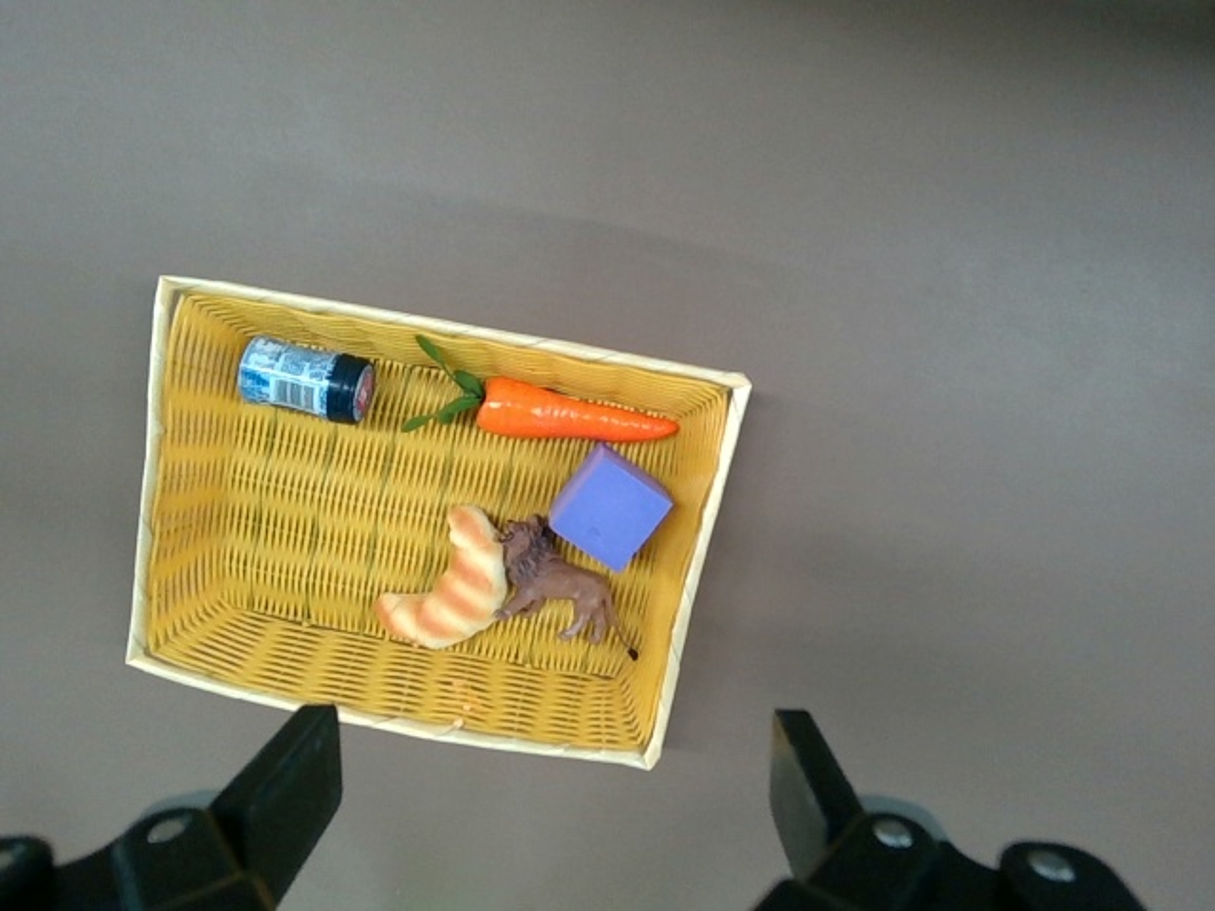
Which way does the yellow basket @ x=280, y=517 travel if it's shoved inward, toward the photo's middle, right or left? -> Right
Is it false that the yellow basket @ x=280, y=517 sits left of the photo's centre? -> No
